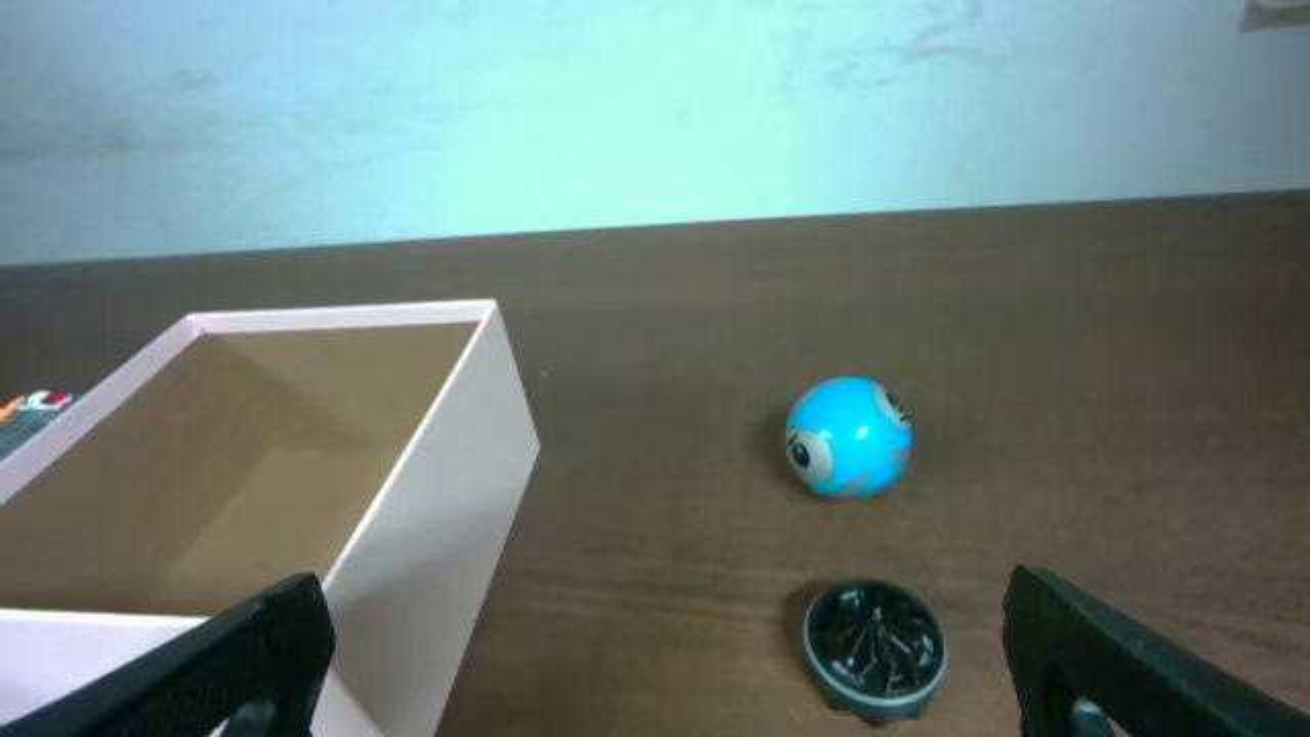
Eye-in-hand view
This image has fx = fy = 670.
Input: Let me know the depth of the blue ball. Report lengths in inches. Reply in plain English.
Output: Somewhere near 12.2 inches.
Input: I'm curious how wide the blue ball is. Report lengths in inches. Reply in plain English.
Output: Approximately 2.3 inches.
